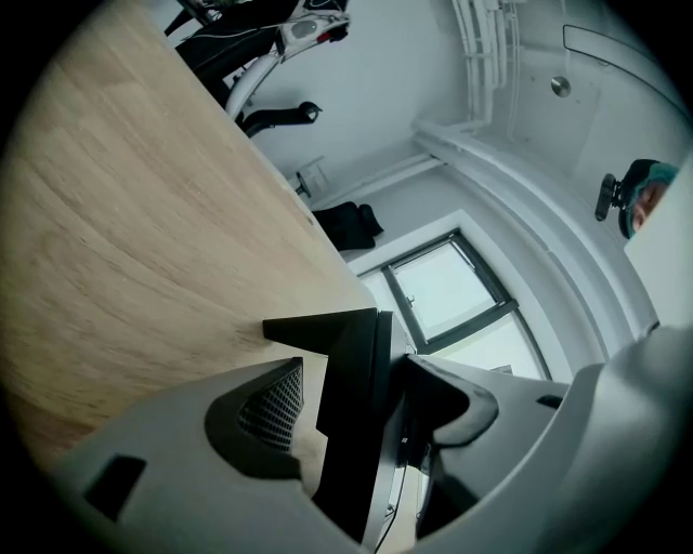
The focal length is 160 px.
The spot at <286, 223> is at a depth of 254 millimetres.
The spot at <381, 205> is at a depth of 1720 millimetres.
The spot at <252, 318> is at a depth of 118 millimetres.
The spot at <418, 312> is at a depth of 1424 millimetres.
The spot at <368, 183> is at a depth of 1628 millimetres.
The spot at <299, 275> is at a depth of 224 millimetres.
